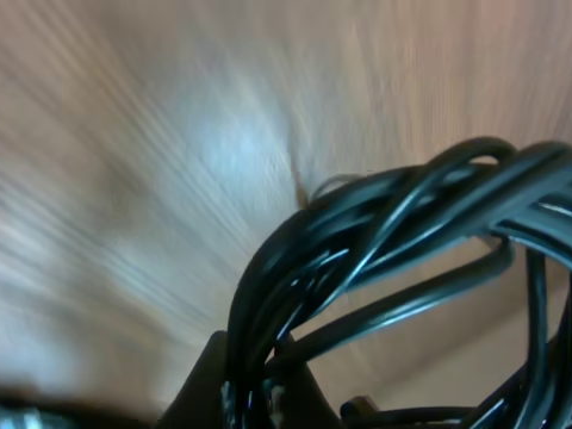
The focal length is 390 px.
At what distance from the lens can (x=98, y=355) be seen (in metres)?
0.29

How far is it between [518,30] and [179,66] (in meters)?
0.23

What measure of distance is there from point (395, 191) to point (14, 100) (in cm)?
15.7

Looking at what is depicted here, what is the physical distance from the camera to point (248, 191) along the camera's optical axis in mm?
247

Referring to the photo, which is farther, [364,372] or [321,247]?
[364,372]

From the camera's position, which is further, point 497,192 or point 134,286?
point 134,286

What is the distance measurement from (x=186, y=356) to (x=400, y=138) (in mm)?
262

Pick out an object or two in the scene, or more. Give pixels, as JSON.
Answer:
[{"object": "glossy strands", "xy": [409, 227]}]

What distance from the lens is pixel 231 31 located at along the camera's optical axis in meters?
0.18

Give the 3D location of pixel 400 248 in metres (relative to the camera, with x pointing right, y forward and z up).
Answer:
(0.024, 0.082, -0.007)

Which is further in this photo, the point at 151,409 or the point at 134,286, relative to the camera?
the point at 151,409

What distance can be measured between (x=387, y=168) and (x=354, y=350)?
0.32 m

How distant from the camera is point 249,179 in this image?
241 millimetres

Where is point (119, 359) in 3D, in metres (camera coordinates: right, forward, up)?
(-0.136, 0.305, -0.119)

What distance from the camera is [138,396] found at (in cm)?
35.8

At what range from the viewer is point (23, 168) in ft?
0.56

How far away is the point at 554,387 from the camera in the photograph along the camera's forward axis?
0.330 feet

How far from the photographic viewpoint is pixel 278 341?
0.09 m
